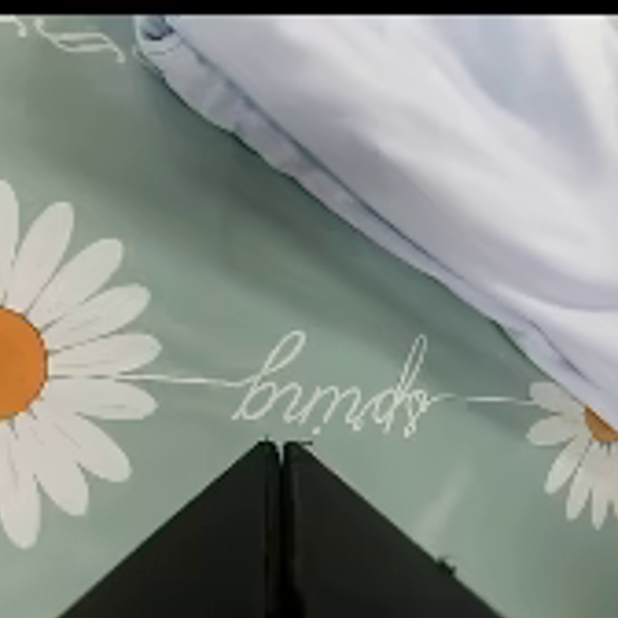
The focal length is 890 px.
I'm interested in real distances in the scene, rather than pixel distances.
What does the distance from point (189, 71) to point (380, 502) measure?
19.0cm

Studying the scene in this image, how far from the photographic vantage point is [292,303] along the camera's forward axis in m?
0.351

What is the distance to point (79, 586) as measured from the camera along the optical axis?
0.979ft

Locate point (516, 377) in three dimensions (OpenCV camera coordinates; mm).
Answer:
(98, 32, 420)

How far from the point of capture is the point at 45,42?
300 mm

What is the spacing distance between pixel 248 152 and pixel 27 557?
0.168m

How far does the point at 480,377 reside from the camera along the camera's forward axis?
1.333 ft

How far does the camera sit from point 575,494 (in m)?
0.440

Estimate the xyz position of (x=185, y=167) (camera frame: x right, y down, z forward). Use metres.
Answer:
(-0.046, -0.052, 0.328)

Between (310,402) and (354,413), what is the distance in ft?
0.075

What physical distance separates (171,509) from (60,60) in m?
0.162

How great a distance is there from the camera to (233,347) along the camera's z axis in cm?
33.6

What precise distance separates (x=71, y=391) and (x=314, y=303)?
106 millimetres

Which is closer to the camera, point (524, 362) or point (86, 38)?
point (86, 38)

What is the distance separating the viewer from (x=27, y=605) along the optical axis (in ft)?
0.947

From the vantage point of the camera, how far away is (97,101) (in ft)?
1.015

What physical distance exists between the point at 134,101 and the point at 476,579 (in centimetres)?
25.7

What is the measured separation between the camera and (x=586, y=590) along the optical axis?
0.443 meters

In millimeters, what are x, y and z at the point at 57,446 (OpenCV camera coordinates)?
(-85, 47, 296)
